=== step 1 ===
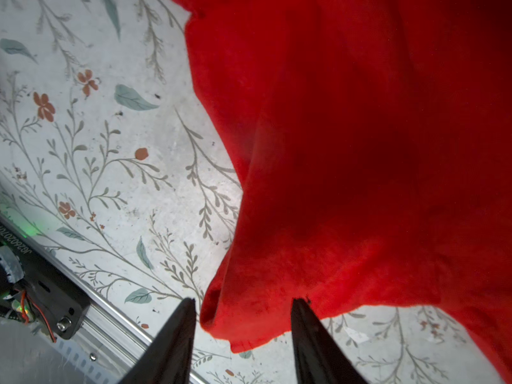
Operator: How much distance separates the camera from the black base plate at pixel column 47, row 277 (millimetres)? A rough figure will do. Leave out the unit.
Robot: 197
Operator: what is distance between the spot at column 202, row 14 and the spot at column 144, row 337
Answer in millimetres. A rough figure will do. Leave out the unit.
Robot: 252
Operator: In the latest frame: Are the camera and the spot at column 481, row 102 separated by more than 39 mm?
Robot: Yes
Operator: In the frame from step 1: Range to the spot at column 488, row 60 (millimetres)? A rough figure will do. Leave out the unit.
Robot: 90
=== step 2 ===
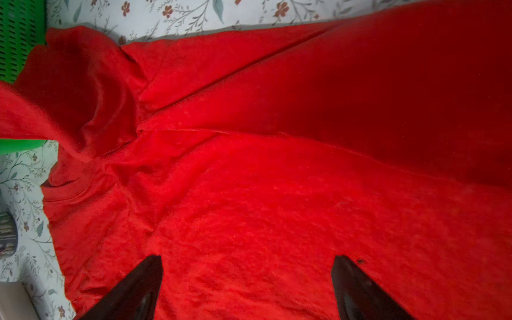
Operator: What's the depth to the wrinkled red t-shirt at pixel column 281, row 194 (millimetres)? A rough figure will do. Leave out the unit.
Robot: 184
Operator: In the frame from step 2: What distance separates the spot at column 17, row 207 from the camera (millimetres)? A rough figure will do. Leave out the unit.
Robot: 371
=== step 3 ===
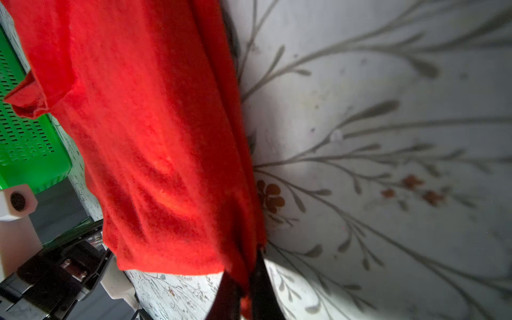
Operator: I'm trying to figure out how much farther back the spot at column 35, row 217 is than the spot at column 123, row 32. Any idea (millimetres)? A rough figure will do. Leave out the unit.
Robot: 441
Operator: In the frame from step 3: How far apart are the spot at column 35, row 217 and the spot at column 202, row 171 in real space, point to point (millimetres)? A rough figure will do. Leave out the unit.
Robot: 752
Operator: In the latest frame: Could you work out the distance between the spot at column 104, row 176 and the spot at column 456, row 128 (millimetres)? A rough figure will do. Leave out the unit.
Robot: 206
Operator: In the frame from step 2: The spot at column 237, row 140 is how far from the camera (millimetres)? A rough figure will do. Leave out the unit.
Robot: 195
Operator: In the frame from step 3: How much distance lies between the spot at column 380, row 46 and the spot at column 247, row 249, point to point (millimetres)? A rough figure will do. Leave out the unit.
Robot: 80
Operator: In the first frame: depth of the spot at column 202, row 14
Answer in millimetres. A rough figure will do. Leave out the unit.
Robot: 106
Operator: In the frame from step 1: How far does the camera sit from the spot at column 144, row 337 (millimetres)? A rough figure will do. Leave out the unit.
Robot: 206
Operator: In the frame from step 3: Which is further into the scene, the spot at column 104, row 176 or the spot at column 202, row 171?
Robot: spot at column 104, row 176
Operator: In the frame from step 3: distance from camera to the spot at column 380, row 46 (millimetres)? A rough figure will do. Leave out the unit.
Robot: 43
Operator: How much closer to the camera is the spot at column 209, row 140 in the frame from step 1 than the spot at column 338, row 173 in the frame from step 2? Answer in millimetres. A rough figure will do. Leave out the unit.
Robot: 37
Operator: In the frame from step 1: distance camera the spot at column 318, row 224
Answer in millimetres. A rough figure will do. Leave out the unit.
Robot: 119
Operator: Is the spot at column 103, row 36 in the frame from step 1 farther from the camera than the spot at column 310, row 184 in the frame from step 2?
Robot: No
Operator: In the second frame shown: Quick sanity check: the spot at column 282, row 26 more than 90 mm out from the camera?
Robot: Yes
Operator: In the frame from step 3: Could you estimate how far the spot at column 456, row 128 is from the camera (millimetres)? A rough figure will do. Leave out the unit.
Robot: 40
